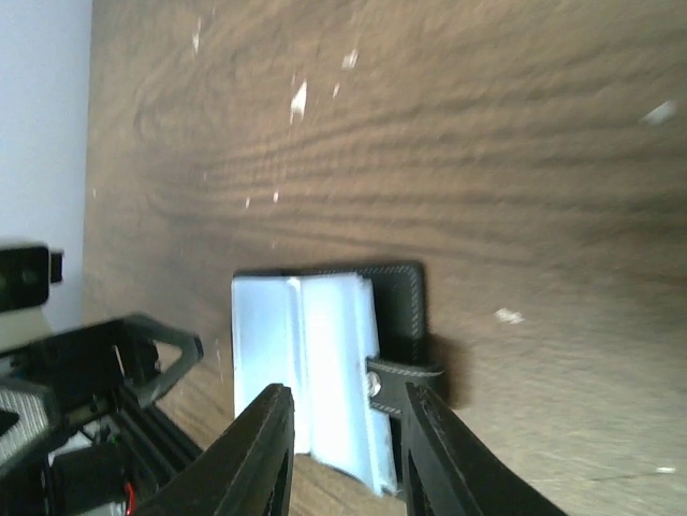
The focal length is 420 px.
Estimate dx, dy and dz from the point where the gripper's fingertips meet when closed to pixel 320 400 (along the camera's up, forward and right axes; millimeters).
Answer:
(-38, 116, -12)

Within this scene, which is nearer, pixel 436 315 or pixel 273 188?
pixel 436 315

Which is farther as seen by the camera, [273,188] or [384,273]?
[273,188]

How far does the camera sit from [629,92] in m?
0.126

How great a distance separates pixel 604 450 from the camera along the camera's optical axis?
13.1 cm

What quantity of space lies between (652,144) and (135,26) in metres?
0.502

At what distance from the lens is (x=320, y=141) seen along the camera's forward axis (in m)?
0.229

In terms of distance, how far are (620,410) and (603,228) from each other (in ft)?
0.185

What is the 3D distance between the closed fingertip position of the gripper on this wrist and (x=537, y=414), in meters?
0.087

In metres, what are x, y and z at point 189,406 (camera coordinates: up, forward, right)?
(-0.125, 0.350, -0.128)

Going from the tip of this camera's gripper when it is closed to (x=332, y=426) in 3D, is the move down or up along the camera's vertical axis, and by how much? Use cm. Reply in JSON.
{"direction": "down", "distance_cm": 4.8}

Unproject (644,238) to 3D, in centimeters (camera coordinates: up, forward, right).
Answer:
(0.6, 12.4, 9.0)

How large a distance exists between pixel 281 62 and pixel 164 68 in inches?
7.63

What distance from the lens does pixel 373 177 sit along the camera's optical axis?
0.661ft

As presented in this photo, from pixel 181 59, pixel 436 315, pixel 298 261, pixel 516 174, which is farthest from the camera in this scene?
pixel 181 59

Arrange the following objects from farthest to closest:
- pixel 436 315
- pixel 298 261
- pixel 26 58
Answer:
pixel 26 58 → pixel 298 261 → pixel 436 315

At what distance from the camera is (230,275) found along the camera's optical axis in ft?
0.988

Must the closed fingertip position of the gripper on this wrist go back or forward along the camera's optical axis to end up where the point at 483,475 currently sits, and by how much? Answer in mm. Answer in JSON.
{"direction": "back", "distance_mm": 38}

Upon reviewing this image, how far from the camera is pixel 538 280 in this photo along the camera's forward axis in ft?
0.479

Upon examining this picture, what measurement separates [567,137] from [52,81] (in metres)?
0.724

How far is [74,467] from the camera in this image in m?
0.395

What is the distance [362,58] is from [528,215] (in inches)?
4.60

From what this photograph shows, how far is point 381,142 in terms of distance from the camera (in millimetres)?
198

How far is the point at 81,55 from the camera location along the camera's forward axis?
632 mm

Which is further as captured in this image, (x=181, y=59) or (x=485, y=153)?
(x=181, y=59)

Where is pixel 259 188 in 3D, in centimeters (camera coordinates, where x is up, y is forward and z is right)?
(4.5, 27.3, -5.3)

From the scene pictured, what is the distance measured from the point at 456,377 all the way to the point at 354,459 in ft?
0.205
